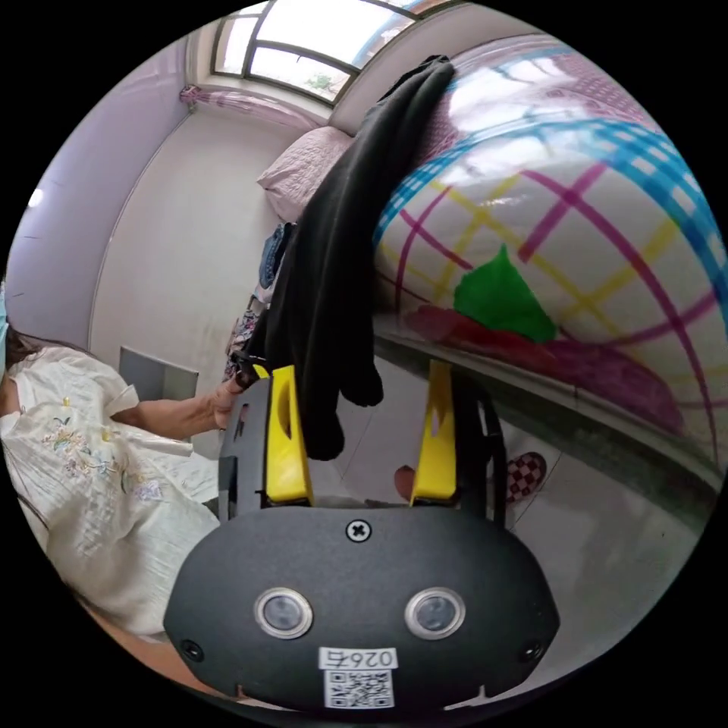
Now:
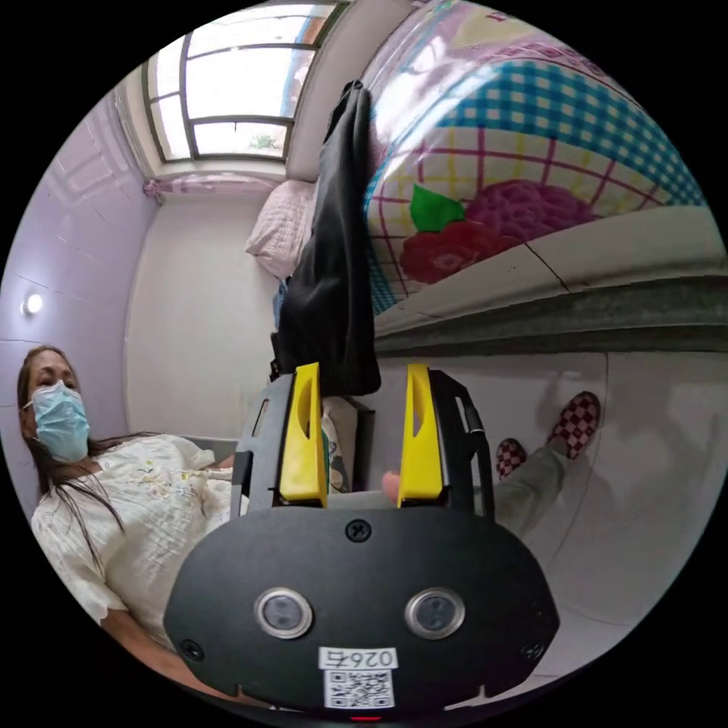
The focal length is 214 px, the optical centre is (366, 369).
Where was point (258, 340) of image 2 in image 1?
[240, 274]
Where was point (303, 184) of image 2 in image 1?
[342, 135]
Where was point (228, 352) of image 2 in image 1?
[206, 281]
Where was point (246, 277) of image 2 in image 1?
[249, 209]
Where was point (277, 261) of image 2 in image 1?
[285, 201]
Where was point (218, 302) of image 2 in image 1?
[212, 227]
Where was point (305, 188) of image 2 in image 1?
[343, 139]
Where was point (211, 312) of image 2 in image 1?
[201, 234]
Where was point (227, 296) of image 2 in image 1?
[222, 223]
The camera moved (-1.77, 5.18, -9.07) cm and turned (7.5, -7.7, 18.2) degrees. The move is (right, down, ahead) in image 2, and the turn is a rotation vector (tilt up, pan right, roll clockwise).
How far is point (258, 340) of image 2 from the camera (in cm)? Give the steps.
Same point in image 1: (240, 274)
Lens distortion: too large to triangulate
Depth by eye ≈ 218.9 cm
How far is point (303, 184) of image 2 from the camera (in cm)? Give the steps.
Same point in image 1: (342, 135)
Lens distortion: too large to triangulate
Depth by eye ≈ 175.4 cm
